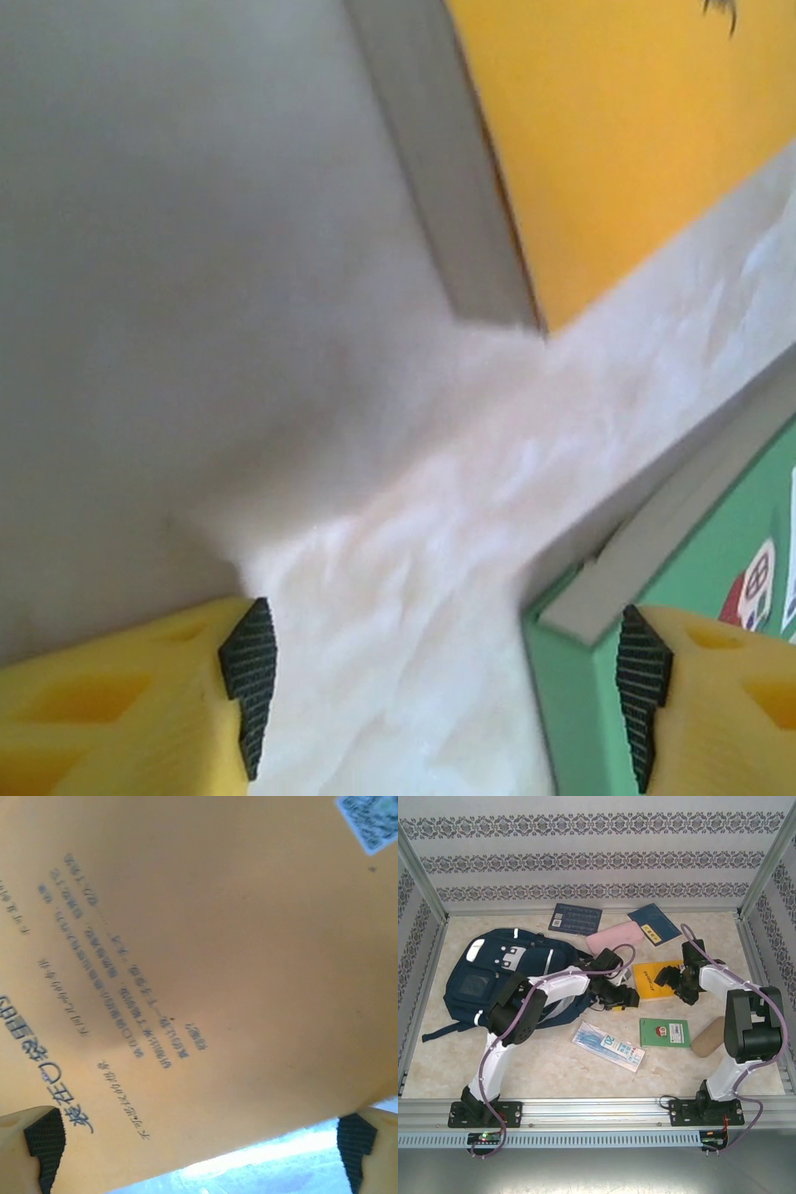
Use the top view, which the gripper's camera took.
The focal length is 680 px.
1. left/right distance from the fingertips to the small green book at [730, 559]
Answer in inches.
Right 2.7 inches.
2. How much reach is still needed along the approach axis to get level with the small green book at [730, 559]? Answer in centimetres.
6.1 centimetres.
